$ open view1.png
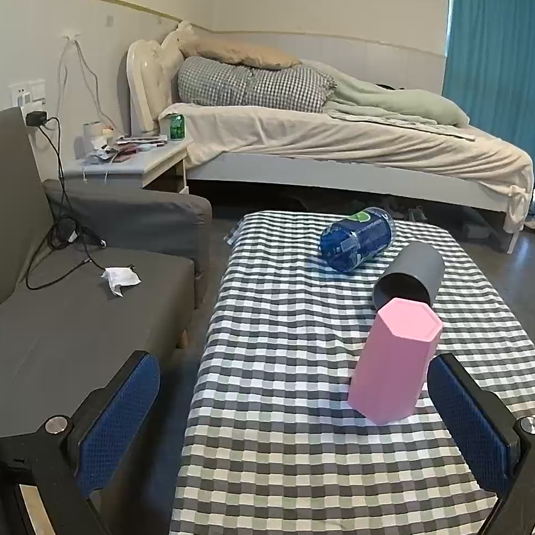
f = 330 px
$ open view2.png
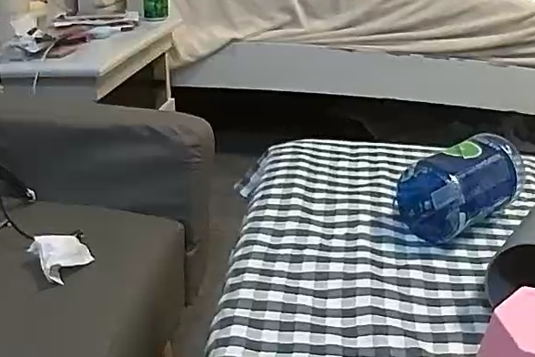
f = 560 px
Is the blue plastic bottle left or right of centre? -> right
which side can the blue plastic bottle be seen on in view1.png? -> right
